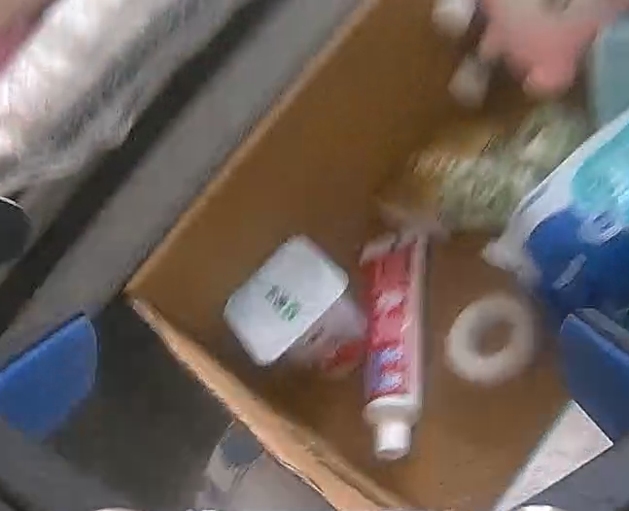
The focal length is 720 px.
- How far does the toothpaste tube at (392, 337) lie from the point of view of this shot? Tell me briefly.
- Roughly 15.2 inches.
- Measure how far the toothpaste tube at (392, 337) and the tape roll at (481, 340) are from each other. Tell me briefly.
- The distance is about 1.9 inches.
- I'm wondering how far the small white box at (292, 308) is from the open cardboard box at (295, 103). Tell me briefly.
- The distance is about 4.6 inches.
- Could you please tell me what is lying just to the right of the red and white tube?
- A whitish ring that looks like a roll of tape is just to the right of the tube.
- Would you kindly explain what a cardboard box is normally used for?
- It is normally used for storing, packing or carrying things.
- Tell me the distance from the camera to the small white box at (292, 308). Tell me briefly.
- The small white box at (292, 308) sits about 15.2 inches away.
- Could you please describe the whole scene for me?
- The slightly blurry view looks down into an open cardboard box holding several assorted items, including a tube, a pale ring, a white-topped container and a blue and white package. Something pink is near the top right, and crinkled clear plastic is visible outside the box at the upper left. Blue gripper tips show at the left and right edges.
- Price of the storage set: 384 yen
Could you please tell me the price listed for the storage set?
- 384 yen
